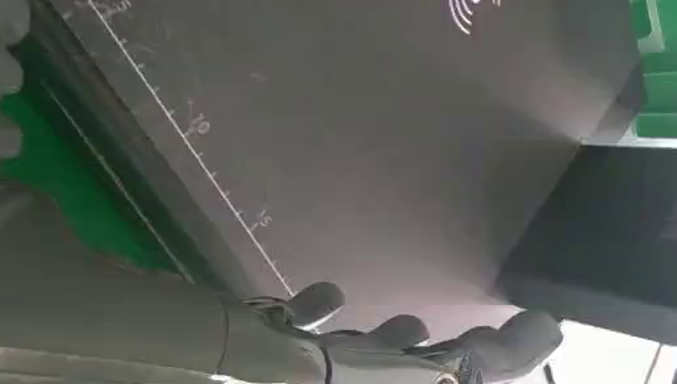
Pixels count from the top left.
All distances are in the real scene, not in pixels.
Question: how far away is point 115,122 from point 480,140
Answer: 8.8 inches

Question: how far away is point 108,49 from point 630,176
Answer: 13.6 inches

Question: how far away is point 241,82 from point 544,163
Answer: 10.1 inches

